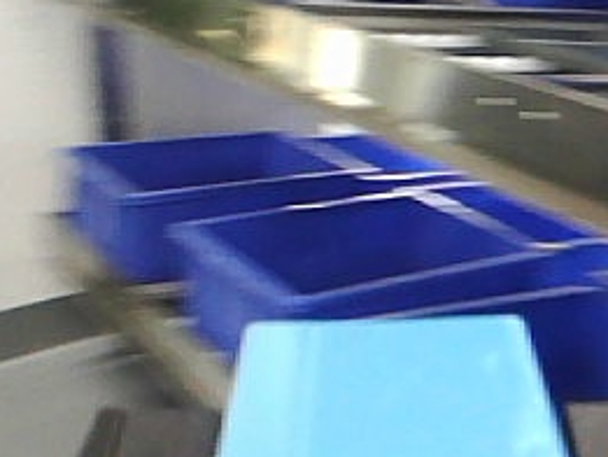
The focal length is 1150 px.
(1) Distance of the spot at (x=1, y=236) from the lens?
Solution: approx. 232.9cm
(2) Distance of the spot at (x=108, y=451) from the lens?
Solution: approx. 10.9cm
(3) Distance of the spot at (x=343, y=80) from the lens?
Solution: approx. 121.7cm
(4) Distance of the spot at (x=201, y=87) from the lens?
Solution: approx. 237.1cm
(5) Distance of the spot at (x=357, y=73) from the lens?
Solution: approx. 119.3cm
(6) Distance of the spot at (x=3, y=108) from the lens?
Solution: approx. 224.3cm
